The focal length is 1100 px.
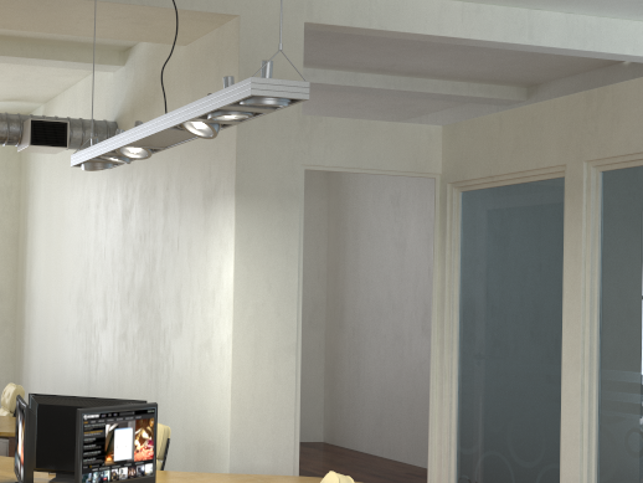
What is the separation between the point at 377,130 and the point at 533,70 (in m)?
3.68

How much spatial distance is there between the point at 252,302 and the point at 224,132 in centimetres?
136

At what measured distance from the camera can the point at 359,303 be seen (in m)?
16.0

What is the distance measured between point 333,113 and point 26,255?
435 centimetres

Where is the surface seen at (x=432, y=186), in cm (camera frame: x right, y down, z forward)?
(132, -68, 1465)

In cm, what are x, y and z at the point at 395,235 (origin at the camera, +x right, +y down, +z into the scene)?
(92, -8, 1531)

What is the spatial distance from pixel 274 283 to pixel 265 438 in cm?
119

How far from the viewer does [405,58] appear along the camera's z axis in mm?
11630

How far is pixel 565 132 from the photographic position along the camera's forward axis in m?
8.21

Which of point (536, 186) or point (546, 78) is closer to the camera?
point (536, 186)

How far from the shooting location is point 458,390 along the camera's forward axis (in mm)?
9197

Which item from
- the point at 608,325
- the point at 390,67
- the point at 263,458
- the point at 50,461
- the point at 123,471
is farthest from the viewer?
the point at 390,67

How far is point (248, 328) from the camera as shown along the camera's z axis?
28.0 feet

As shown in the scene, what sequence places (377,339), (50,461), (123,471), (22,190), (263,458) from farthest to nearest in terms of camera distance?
(377,339) → (22,190) → (263,458) → (50,461) → (123,471)

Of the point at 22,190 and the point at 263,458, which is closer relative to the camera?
the point at 263,458

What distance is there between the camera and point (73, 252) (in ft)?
40.0

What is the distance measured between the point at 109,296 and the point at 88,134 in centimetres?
164

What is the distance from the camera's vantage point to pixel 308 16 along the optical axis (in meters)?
8.89

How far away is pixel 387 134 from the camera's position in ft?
30.1

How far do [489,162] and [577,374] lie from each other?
1.78 m

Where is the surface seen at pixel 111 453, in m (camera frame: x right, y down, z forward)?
(-1.20, 1.25, 6.38)

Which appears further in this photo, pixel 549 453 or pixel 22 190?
pixel 22 190

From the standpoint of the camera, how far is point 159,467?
8.25m
